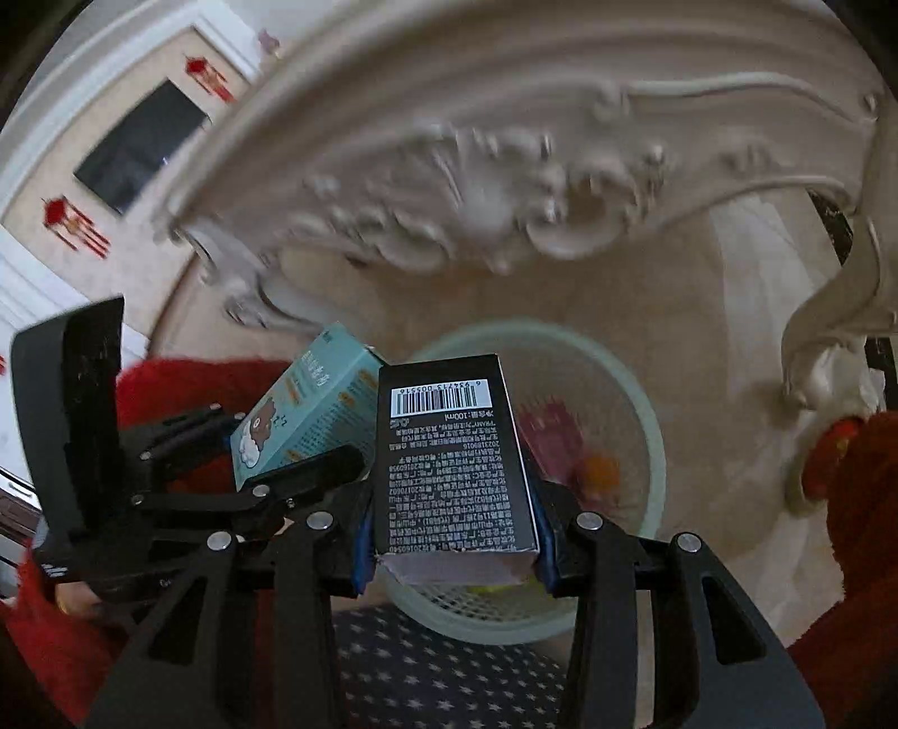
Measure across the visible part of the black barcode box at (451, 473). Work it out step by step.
True span ≈ 4.1 cm
Endpoints: (373, 482), (524, 466)
Span in the image = √((524 - 373)² + (482 - 466)²) = 152 px
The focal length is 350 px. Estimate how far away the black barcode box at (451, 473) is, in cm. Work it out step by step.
Distance = focal length · true span / span in the image = 350 · 4.1 / 152 = 9.4 cm
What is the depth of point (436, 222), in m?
0.227
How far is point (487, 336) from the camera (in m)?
0.292
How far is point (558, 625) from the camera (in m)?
0.169
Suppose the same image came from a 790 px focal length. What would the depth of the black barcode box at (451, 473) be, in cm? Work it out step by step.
Distance = focal length · true span / span in the image = 790 · 4.1 / 152 = 21.3 cm
